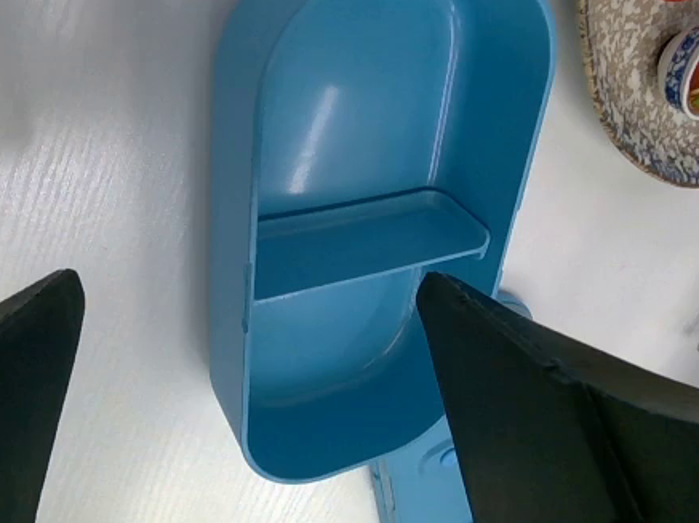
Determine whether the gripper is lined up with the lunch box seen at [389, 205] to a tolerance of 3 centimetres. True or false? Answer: False.
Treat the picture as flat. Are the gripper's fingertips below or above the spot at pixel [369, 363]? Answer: Above.
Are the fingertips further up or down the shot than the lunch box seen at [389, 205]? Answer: Down.
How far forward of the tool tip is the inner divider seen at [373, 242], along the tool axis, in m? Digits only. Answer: 0.054
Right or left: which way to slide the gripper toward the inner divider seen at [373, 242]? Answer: right
